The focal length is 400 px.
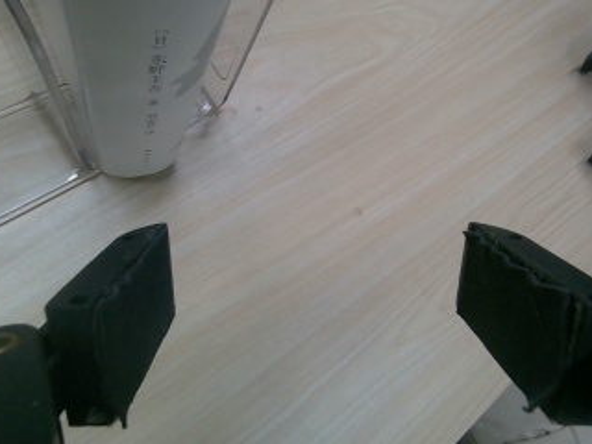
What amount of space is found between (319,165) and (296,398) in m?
0.131

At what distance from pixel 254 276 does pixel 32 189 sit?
11.5 centimetres

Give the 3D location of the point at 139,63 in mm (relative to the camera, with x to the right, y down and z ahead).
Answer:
(-44, -45, 111)

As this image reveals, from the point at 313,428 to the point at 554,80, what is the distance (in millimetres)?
325

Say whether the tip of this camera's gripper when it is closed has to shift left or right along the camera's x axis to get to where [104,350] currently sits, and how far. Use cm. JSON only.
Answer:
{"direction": "left", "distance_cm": 3.6}

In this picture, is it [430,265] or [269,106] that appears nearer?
[269,106]

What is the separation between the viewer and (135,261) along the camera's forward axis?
78mm

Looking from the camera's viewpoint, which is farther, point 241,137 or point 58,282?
point 241,137

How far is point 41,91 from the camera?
0.189m

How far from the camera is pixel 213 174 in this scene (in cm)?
21.6

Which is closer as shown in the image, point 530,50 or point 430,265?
point 430,265

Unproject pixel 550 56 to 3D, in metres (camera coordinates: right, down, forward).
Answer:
(0.209, -0.136, 0.337)

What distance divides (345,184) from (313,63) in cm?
7.8

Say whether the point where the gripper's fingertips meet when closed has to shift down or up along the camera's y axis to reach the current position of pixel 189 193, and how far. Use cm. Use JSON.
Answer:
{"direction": "up", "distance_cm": 2.3}

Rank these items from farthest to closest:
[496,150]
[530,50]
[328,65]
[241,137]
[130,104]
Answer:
1. [530,50]
2. [496,150]
3. [328,65]
4. [241,137]
5. [130,104]

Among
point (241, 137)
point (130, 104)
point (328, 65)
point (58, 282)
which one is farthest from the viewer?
point (328, 65)

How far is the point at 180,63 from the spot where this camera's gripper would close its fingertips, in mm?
68

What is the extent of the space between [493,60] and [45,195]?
0.317m

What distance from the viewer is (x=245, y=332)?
20.9 centimetres

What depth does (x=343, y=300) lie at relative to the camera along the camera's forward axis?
0.764ft

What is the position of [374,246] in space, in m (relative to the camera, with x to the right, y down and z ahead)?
(0.047, 0.015, 0.246)

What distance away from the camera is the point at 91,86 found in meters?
0.122

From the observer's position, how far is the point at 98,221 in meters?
0.190

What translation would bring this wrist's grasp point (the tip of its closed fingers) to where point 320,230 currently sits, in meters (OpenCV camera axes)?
(0.010, -0.003, 0.121)

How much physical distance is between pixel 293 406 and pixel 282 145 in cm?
14.4

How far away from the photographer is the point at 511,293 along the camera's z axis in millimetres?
81

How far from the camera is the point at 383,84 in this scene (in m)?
0.268
